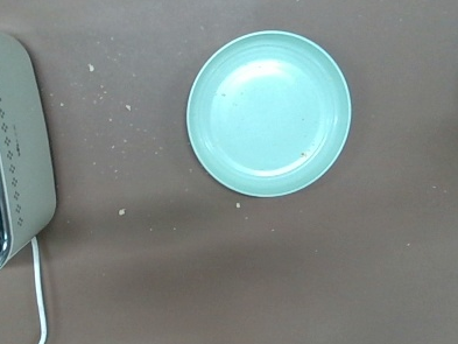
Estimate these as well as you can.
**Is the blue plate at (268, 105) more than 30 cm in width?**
no

